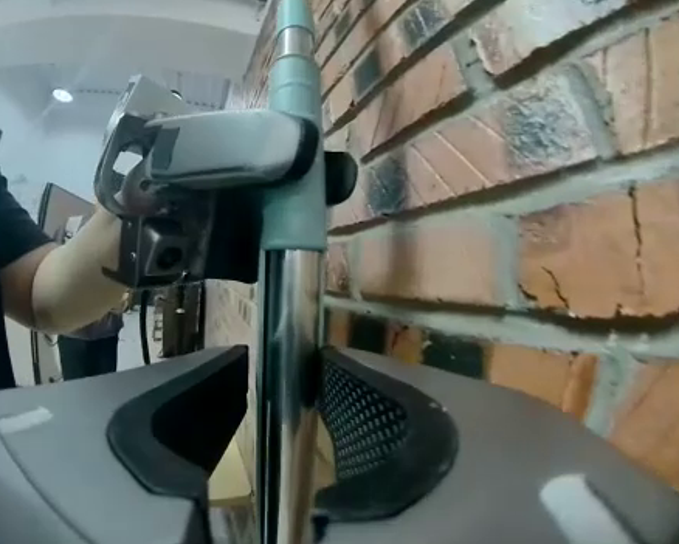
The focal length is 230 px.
If you stretched a string from the steel pole near <290, 355> straight to point <224, 296>, how long would it be? If it isn't there, say "none".
They're about 38.3in apart.

How far away from the viewer does point <295, 143> sit?
Roughly 2.5in from the viewpoint.

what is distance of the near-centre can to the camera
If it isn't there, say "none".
none

how far apart point <115, 56> and point <151, 272>
It comes to 78.2in.

